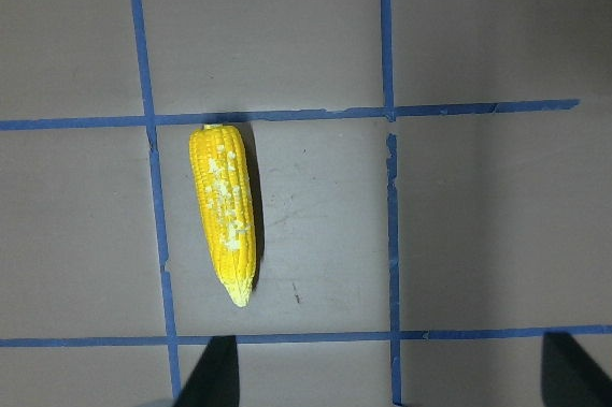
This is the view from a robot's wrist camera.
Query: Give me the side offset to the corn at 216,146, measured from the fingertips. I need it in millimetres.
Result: Left: 133 millimetres.
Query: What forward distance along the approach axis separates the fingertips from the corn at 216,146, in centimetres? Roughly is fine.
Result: 30 centimetres.
